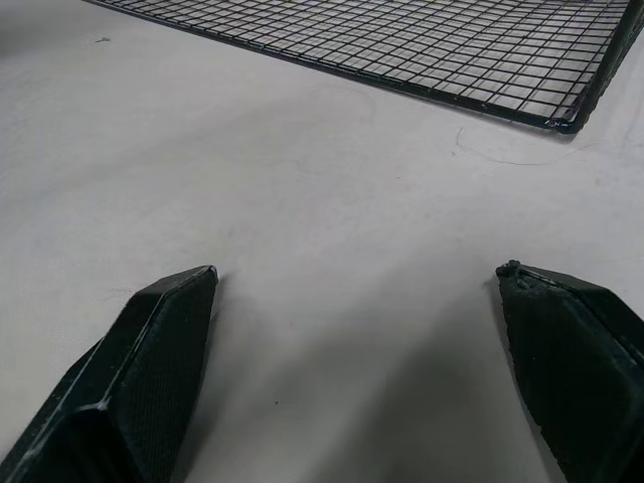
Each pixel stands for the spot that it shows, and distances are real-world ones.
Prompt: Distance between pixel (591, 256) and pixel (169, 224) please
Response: 4.9 in

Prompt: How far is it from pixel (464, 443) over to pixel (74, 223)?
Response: 5.0 in

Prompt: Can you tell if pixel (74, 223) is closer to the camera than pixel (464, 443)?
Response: no

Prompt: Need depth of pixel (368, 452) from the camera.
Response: 3.2 in

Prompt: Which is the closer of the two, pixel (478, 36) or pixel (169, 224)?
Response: pixel (169, 224)

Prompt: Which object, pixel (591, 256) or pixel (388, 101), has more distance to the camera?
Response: pixel (388, 101)

